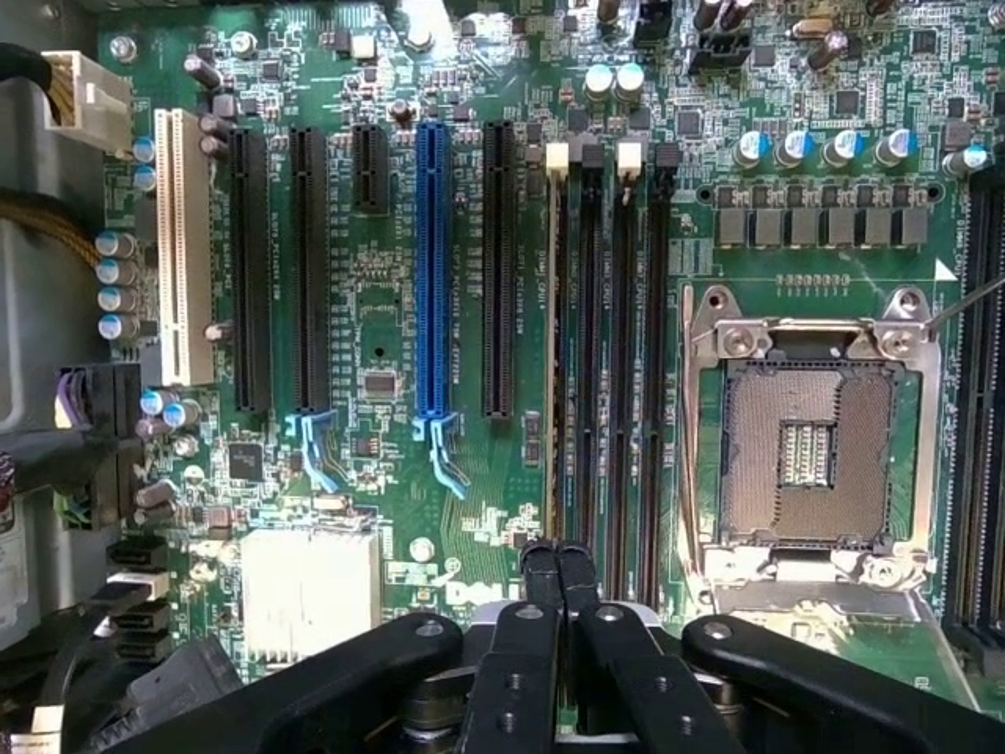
Input: Between the square metal processor socket located at (809, 442) and the ram located at (558, 347), what's the distance?
Output: About 3.3 in
Input: How far should the jaws open to grab the square metal processor socket located at (809, 442)?
Output: About 1.9 in
Input: depth from camera for the square metal processor socket located at (809, 442)
Output: About 7.5 in
